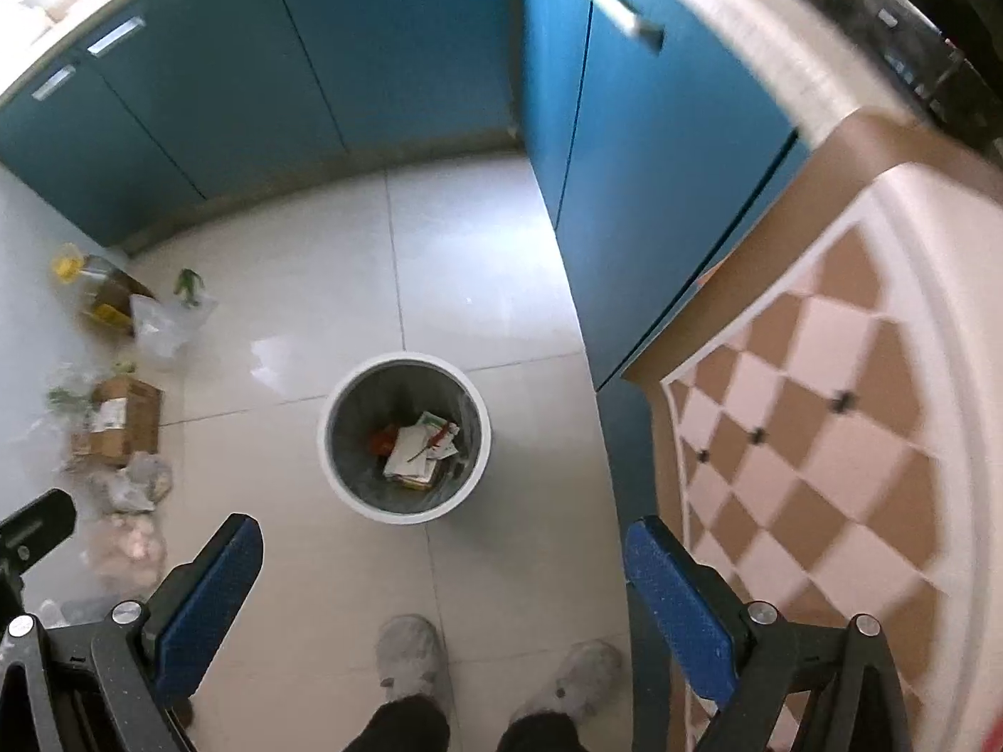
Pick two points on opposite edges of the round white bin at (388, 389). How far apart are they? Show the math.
Real size: about 24.8 cm
Edge pixels: (342, 500), (466, 376)
Apparent size = sqrt((466 - 342)^2 + (500 - 376)^2) = 175 px
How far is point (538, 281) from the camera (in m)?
0.905
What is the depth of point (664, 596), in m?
0.085
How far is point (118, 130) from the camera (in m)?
0.638
